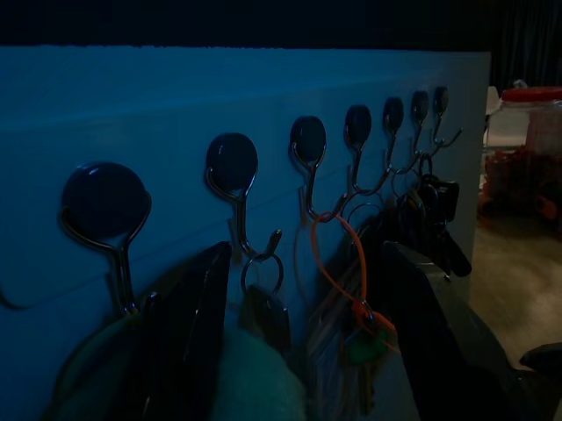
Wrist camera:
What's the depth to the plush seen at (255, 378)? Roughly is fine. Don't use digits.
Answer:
Nine centimetres
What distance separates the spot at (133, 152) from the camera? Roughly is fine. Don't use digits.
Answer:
Nine centimetres
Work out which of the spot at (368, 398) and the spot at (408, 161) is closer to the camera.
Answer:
The spot at (368, 398)
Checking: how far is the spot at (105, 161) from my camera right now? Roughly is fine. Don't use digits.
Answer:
Nine centimetres
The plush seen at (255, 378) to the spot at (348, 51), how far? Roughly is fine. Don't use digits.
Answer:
Fourteen centimetres
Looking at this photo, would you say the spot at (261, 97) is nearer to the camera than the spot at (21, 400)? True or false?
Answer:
False
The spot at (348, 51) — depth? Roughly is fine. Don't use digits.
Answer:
Sixteen centimetres
